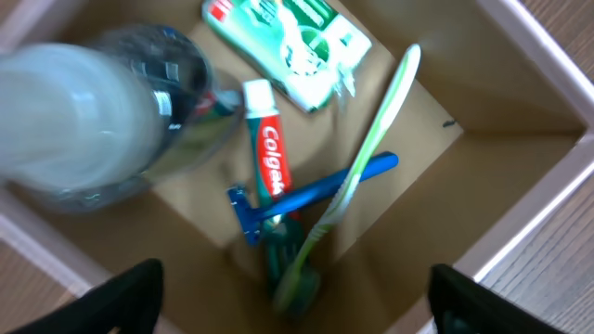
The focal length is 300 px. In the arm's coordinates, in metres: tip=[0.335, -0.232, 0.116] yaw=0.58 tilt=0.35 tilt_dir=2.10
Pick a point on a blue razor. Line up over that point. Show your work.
Blue razor: at (310, 192)
Where the gripper would land: (293, 205)
Gap right in the image ≈ 0.010 m
Gap up in the image ≈ 0.009 m
Image right, in the arm's axes = (cos(yaw), sin(yaw)) = (cos(0.58), sin(0.58)) = (0.836, 0.548)
Image up, in the arm's axes = (-sin(yaw), cos(yaw)) = (-0.548, 0.836)
Move = gap right · image right + gap up · image up = 0.010 · (0.836, 0.548) + 0.009 · (-0.548, 0.836) = (0.003, 0.013) m
Goal = tip + move = (0.335, -0.232) + (0.003, 0.013) = (0.338, -0.219) m
Distance to move = √(0.003² + 0.013²) = 0.013 m
Already lined up (within 0.02 m)? 0.013 < 0.02, so yes
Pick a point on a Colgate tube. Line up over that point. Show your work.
Colgate tube: at (267, 149)
Where the gripper would land: (293, 205)
Gap right in the image ≈ -0.016 m
Gap up in the image ≈ 0.036 m
Image right, in the arm's axes = (cos(yaw), sin(yaw)) = (cos(0.58), sin(0.58)) = (0.836, 0.548)
Image up, in the arm's axes = (-sin(yaw), cos(yaw)) = (-0.548, 0.836)
Move = gap right · image right + gap up · image up = -0.016 · (0.836, 0.548) + 0.036 · (-0.548, 0.836) = (-0.033, 0.021) m
Goal = tip + move = (0.335, -0.232) + (-0.033, 0.021) = (0.302, -0.211) m
Distance to move = √((-0.033)² + 0.021²) = 0.039 m
Already lined up (within 0.02 m)? 0.039 ≥ 0.02, so no
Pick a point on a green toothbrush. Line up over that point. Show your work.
Green toothbrush: at (367, 153)
Where the gripper would land: (293, 205)
Gap right in the image ≈ 0.045 m
Gap up in the image ≈ 0.034 m
Image right, in the arm's axes = (cos(yaw), sin(yaw)) = (cos(0.58), sin(0.58)) = (0.836, 0.548)
Image up, in the arm's axes = (-sin(yaw), cos(yaw)) = (-0.548, 0.836)
Move = gap right · image right + gap up · image up = 0.045 · (0.836, 0.548) + 0.034 · (-0.548, 0.836) = (0.019, 0.053) m
Goal = tip + move = (0.335, -0.232) + (0.019, 0.053) = (0.354, -0.179) m
Distance to move = √(0.019² + 0.053²) = 0.056 m
Already lined up (within 0.02 m)? 0.056 ≥ 0.02, so no
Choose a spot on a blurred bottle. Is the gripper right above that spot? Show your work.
Blurred bottle: at (103, 111)
Where the gripper would land: (293, 205)
Gap right in the image ≈ -0.053 m
Gap up in the image ≈ 0.050 m
Image right, in the arm's axes = (cos(yaw), sin(yaw)) = (cos(0.58), sin(0.58)) = (0.836, 0.548)
Image up, in the arm's axes = (-sin(yaw), cos(yaw)) = (-0.548, 0.836)
Move = gap right · image right + gap up · image up = -0.053 · (0.836, 0.548) + 0.050 · (-0.548, 0.836) = (-0.072, 0.013) m
Goal = tip + move = (0.335, -0.232) + (-0.072, 0.013) = (0.263, -0.219) m
Distance to move = √((-0.072)² + 0.013²) = 0.073 m
Lined up (within 0.02 m)? 0.073 ≥ 0.02, so no
